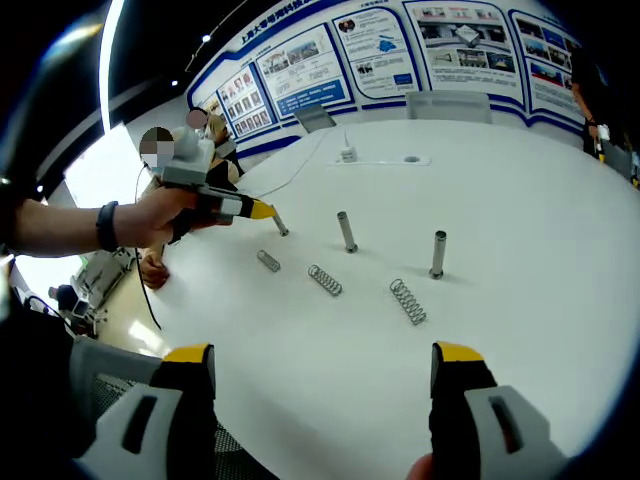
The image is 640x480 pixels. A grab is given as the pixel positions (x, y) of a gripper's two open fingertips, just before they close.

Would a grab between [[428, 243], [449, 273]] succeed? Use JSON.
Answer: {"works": true}

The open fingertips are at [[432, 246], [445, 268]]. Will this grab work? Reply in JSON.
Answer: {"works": true}

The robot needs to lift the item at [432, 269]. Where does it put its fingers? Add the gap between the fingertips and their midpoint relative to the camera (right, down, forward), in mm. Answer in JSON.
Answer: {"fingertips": [[432, 247], [445, 268]], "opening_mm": 33, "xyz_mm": [118, 10, 195]}

